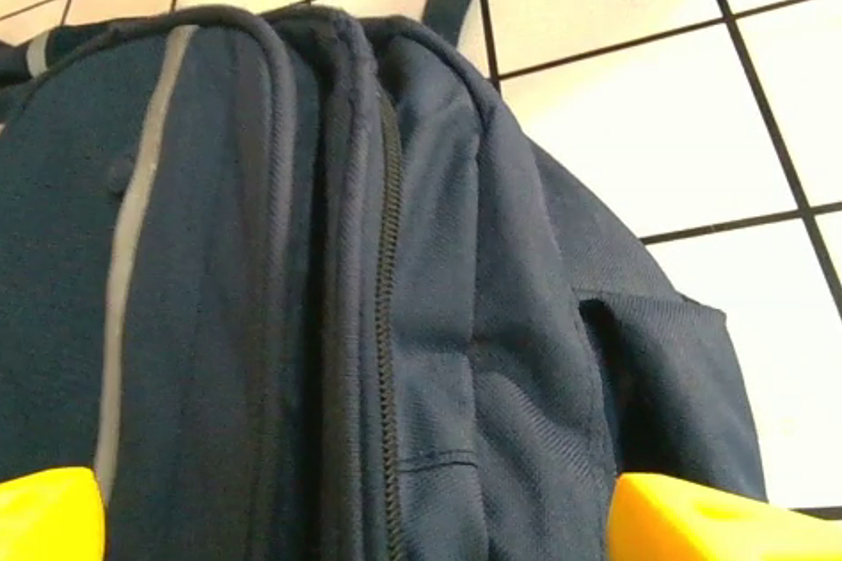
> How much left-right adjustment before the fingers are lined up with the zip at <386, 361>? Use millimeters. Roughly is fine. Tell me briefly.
Just about 7 millimetres to the right.
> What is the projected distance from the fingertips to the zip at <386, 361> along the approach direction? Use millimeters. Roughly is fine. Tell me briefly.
52 millimetres more.
